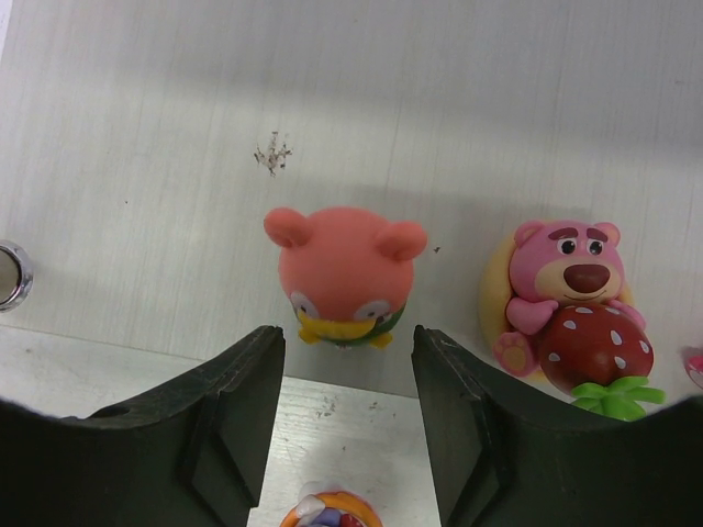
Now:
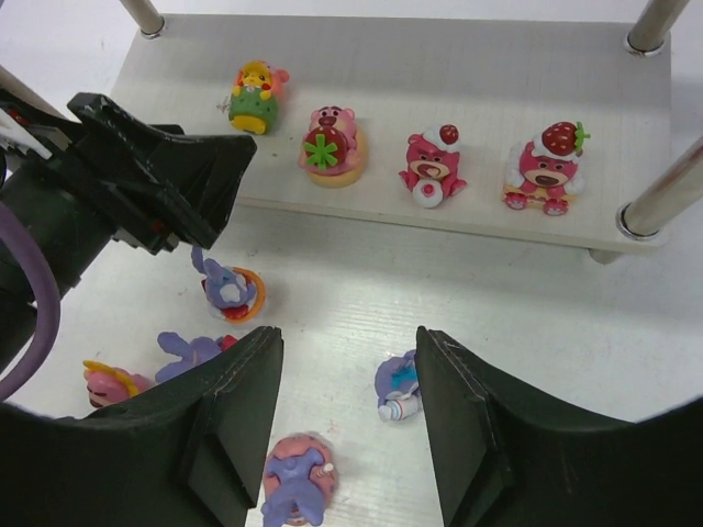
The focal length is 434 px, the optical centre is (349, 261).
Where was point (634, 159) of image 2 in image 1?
out of view
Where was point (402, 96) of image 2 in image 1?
[672, 162]
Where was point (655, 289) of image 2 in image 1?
out of view
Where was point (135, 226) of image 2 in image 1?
moved
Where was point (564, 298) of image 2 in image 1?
out of view
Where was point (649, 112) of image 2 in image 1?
out of view
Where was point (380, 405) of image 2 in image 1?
out of view
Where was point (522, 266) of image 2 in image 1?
out of view
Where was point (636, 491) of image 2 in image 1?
on the gripper
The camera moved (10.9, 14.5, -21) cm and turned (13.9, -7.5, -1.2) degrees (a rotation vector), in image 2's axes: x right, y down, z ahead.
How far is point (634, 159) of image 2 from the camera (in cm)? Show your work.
In image 1: out of view, so can't triangulate
Estimated depth ~ 31.9 cm
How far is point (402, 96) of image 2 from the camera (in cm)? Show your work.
In image 1: (672, 162)
Lens distortion: small
Without the rotation = (672, 162) rotated by (-13.9, 7.5, 1.2) degrees = (761, 272)
Parallax in x = 761 - 402 = 359 px
Pixels from centre = 761 - 349 = 412 px
Depth = (focal length * move right - pixels from centre * move ahead) / parallax = (434 * 10.9 - 412 * (-21)) / 359 = (4730.6 - (-8652)) / 359 = 13382.6 / 359 = 37.3 cm
